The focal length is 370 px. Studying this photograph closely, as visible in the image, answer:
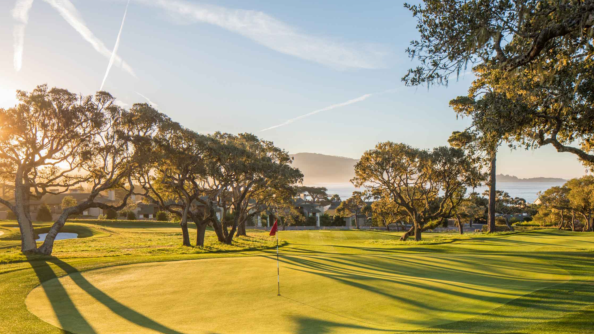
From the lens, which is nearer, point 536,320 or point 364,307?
point 536,320

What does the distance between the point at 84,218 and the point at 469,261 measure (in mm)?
67981

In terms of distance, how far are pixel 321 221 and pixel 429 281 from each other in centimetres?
6140

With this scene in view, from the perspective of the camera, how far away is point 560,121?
12.3 m

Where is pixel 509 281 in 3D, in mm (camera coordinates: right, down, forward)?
(6975, 3784, 12215)

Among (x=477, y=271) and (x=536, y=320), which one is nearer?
(x=536, y=320)

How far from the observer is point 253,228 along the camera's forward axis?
65888 millimetres

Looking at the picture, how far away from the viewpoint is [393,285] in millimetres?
11447

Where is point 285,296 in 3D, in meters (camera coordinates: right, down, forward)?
(-0.33, 3.62, 10.23)

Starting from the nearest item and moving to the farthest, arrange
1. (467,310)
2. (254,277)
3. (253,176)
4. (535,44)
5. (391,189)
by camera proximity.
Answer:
(535,44)
(467,310)
(254,277)
(253,176)
(391,189)

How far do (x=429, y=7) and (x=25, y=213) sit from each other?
22.9 meters

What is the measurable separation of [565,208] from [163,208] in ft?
160

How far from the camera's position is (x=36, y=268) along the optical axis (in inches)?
573

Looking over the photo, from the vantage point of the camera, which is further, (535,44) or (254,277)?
(254,277)

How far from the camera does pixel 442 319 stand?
27.0ft

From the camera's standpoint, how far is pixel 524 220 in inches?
2848

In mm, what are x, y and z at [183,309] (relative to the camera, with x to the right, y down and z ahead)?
(-2826, 3554, 9028)

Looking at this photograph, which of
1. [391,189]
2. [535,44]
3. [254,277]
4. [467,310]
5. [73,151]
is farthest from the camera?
[391,189]

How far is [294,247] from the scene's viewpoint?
2882 cm

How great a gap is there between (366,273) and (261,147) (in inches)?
844

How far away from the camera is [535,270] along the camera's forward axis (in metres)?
14.3

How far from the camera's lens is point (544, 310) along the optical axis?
28.2 feet

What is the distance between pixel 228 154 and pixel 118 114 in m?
7.42
